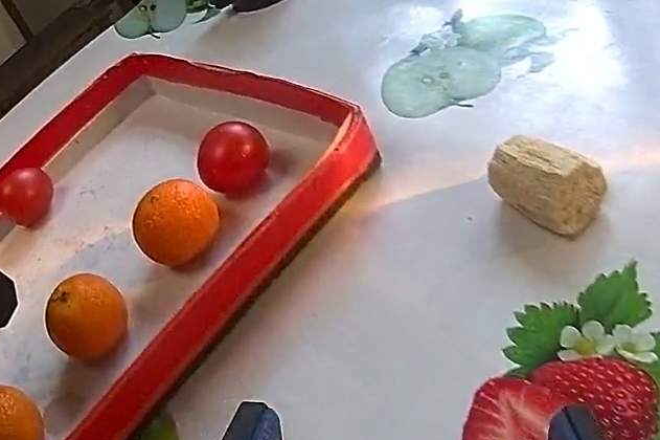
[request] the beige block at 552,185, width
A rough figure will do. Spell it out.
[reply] twenty-seven millimetres
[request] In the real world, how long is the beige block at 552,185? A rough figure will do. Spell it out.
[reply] forty-one millimetres
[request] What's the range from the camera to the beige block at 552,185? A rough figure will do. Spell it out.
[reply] two hundred ten millimetres
